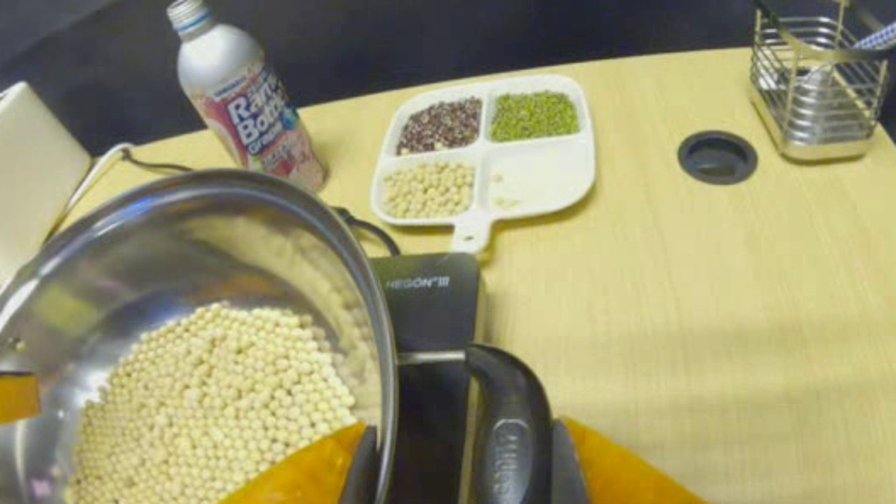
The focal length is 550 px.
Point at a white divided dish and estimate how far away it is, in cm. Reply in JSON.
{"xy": [491, 146], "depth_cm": 37.8}
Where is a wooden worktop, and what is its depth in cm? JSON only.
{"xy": [806, 367], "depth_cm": 21.6}
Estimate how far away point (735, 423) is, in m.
0.21
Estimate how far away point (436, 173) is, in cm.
38.3
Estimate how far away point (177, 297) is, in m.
0.26
